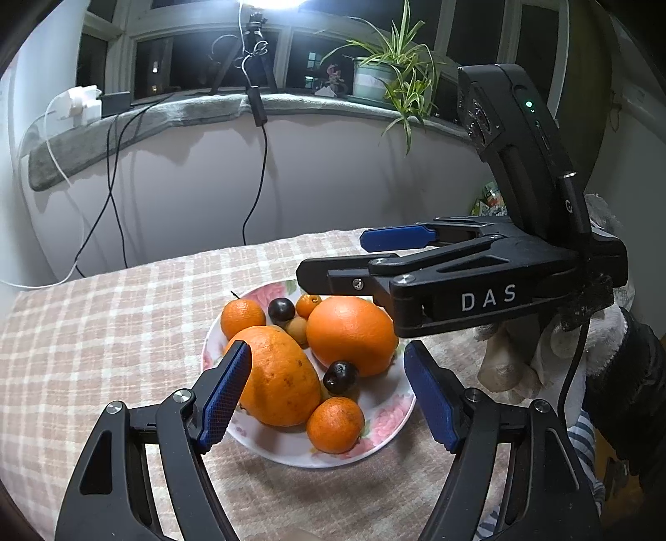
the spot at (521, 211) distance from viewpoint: 8.9 cm
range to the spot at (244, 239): 50.3 cm
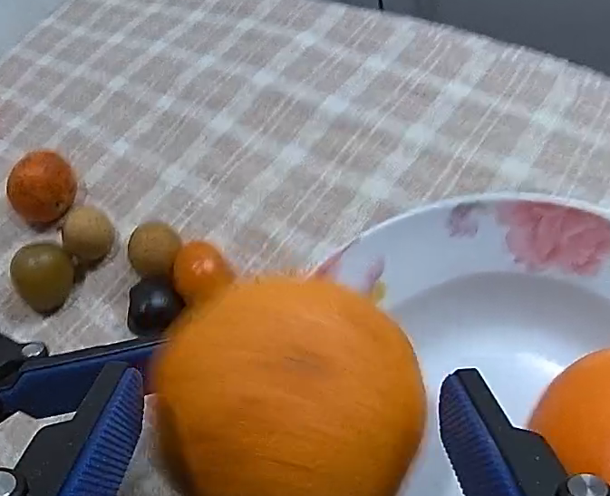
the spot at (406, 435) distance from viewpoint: 11.0 cm
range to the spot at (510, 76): 27.4 cm
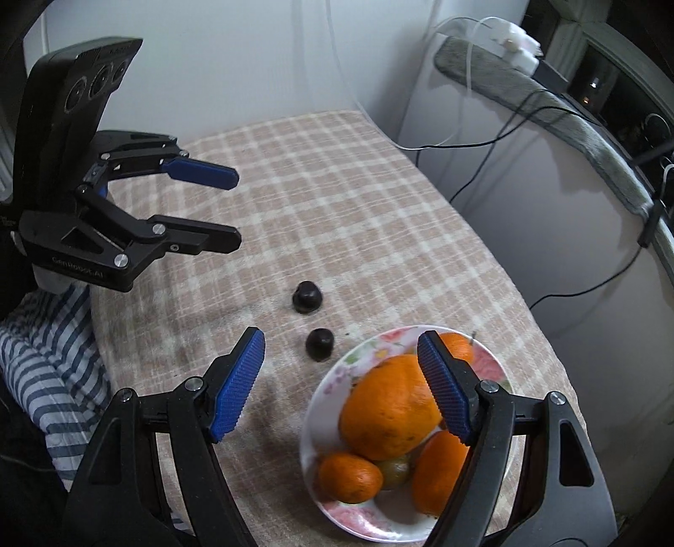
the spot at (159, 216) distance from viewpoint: 11.1 cm
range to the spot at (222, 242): 14.1 cm
